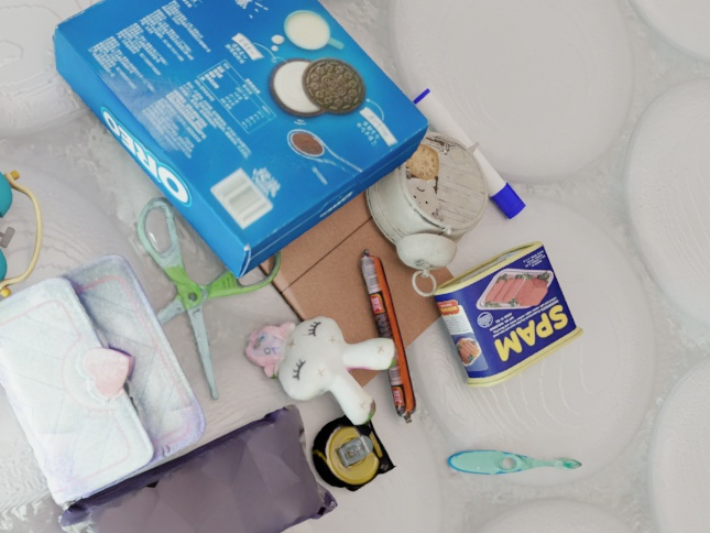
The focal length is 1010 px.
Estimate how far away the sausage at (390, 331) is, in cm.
86.9
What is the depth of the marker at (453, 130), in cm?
93.2
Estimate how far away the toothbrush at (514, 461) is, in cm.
91.2
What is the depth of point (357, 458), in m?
0.828
